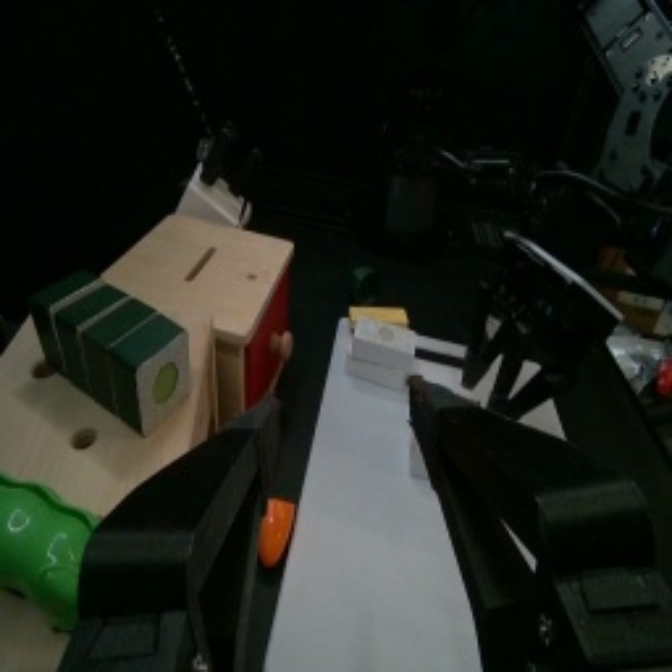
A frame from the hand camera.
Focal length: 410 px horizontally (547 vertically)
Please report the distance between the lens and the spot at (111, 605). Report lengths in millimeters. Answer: 61 millimeters from the camera.
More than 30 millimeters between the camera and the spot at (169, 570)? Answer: Yes.
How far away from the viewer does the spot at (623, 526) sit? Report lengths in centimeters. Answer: 6.2 centimeters.
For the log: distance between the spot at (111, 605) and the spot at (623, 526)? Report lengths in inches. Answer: Around 3.1 inches, point to point.
